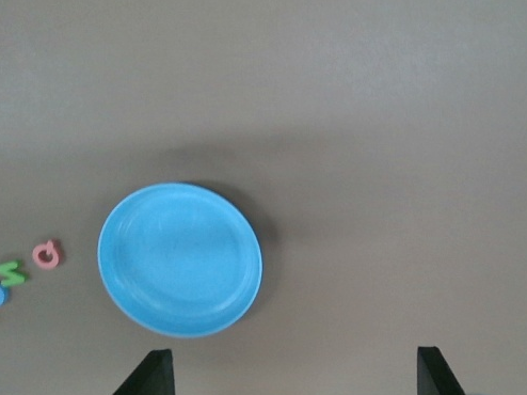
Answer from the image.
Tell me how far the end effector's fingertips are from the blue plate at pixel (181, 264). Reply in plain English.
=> 39.0 cm, roughly.
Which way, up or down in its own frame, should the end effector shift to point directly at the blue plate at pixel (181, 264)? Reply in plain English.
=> It's down.
